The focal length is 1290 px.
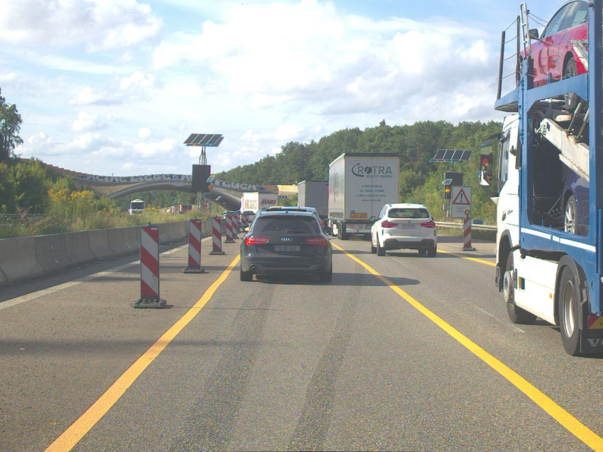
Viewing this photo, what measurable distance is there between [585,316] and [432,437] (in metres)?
4.95

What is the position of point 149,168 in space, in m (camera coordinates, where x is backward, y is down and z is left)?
(-19.10, -0.84, 2.24)

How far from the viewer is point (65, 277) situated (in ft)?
83.3

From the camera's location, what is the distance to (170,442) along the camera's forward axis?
820 cm

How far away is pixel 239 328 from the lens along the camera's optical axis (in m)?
15.8

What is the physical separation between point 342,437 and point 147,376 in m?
3.27

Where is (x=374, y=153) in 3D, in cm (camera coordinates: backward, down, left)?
(-5874, -328, -334)

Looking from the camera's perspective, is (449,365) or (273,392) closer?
(273,392)

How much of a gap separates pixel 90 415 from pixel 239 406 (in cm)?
120

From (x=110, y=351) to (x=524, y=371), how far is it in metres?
4.18

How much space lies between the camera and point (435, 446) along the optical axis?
8.24 meters

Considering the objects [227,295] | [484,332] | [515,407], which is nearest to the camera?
[515,407]

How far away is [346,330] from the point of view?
15.8 metres

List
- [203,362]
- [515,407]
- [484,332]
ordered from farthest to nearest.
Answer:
[484,332], [203,362], [515,407]

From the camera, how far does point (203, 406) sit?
9645mm

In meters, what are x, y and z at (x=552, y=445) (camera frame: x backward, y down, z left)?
(-8.44, 1.43, -1.64)

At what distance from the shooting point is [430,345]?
1440cm

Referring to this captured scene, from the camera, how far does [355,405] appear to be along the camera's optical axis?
9.88m

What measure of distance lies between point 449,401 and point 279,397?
135 centimetres

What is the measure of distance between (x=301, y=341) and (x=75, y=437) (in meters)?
6.35

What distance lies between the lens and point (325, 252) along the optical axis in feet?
81.9

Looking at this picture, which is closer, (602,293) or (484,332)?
(602,293)

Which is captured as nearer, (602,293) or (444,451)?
(444,451)
